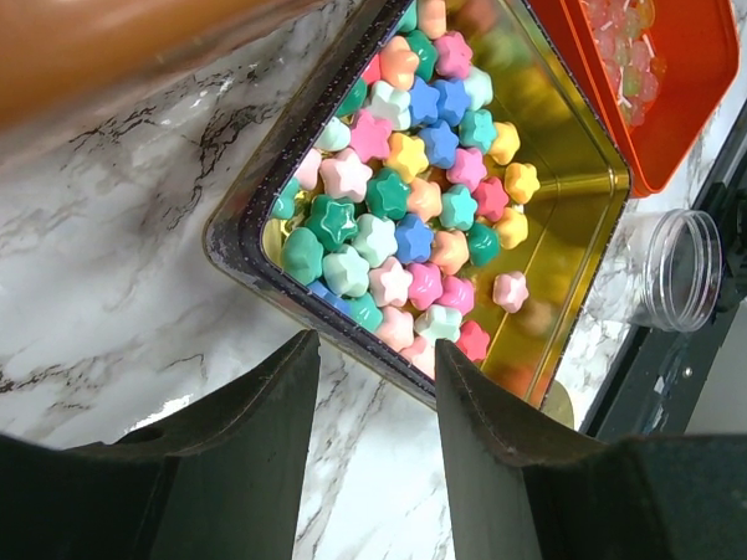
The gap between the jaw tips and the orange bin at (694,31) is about 38.6 cm.
